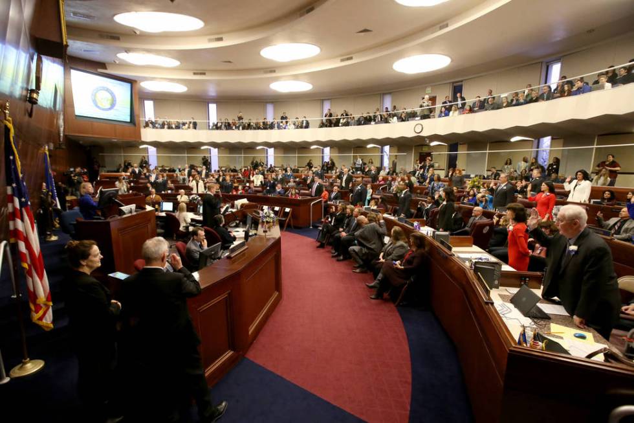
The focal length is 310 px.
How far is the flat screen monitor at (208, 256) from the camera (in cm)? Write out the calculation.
Edges: (220, 243), (199, 270)
Real size: about 42.7 cm
Size in the image = sqrt((220 - 199)^2 + (270 - 243)^2) = 34 px
Depth = focal length * real size / size in the image = 310 * 42.7 / 34 = 389.3 cm
